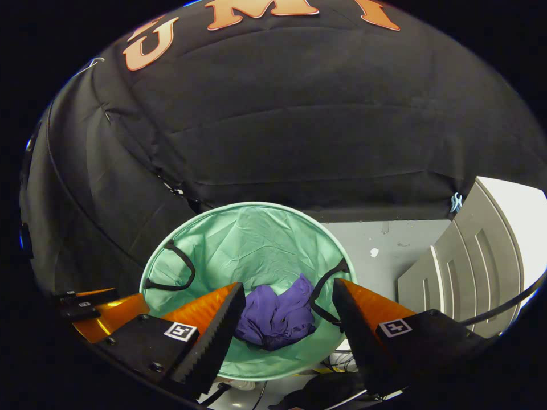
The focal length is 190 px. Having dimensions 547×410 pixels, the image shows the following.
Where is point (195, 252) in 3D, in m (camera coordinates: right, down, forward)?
(-0.188, 0.127, 0.395)

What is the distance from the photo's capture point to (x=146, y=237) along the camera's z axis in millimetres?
784

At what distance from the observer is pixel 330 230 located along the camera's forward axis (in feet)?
3.274

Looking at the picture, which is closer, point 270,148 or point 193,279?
point 193,279

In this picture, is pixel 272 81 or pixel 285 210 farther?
pixel 272 81

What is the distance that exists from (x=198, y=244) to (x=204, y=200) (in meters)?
0.644

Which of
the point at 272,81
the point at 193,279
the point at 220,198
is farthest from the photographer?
the point at 220,198

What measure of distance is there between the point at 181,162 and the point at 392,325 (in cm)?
93.9

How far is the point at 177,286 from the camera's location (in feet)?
1.020

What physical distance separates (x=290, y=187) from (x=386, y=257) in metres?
0.624

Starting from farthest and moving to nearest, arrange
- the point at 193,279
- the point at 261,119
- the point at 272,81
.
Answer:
the point at 261,119 → the point at 272,81 → the point at 193,279

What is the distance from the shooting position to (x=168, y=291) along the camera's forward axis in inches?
11.74

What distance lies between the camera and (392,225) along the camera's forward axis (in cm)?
86.8

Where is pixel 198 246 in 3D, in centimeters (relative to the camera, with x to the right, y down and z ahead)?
(-18.1, 11.1, 40.1)

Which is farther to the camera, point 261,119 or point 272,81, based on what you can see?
point 261,119

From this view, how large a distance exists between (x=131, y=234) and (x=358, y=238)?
1209mm

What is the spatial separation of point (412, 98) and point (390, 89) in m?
0.100

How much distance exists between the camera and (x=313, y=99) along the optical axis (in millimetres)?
504

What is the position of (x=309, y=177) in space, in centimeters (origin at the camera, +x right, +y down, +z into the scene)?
(15.9, -13.9, 78.4)

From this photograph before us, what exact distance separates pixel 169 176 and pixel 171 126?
33.9 cm

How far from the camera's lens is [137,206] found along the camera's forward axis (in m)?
0.711

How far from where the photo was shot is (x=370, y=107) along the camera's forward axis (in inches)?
19.10

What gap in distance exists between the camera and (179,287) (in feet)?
1.021
